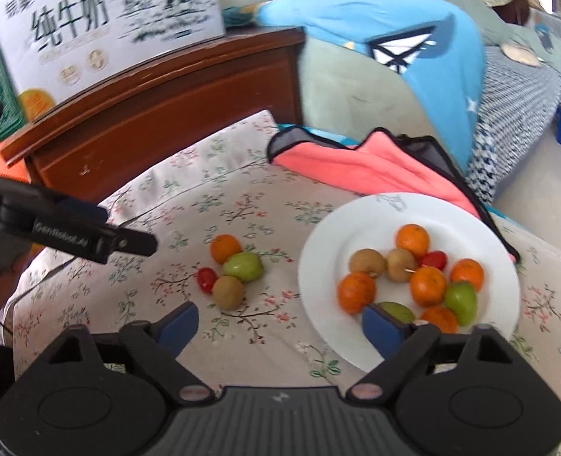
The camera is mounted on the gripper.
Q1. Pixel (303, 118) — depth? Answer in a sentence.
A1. The camera sees pixel (303, 118) at a depth of 53.8 centimeters.

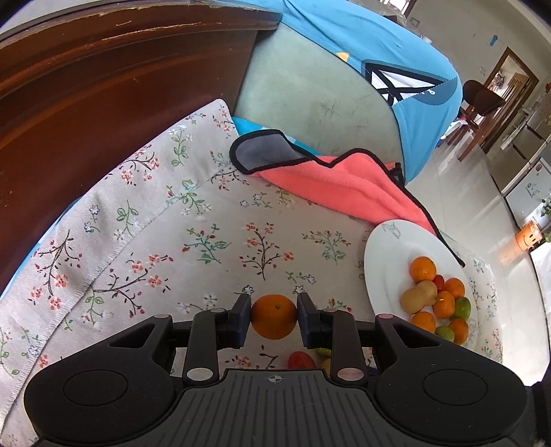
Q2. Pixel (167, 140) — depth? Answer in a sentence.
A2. The camera sees pixel (167, 140) at a depth of 22.7 centimeters.

